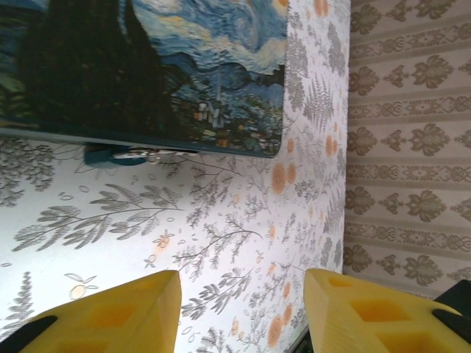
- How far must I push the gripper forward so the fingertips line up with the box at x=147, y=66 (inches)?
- The approach-axis offset between the TCP and the box at x=147, y=66 is 1.6 inches.
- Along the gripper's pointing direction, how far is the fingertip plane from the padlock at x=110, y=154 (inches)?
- Along where the gripper points, the separation between its tips and the padlock at x=110, y=154 is 2.6 inches.
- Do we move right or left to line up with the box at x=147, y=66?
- The side of the gripper that the box at x=147, y=66 is on is the left.
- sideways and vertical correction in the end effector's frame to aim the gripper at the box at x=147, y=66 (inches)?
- To line the gripper up with the box at x=147, y=66 in its own frame, it should move 1.4 inches left and 2.5 inches up.
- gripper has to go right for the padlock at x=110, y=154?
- Nope.
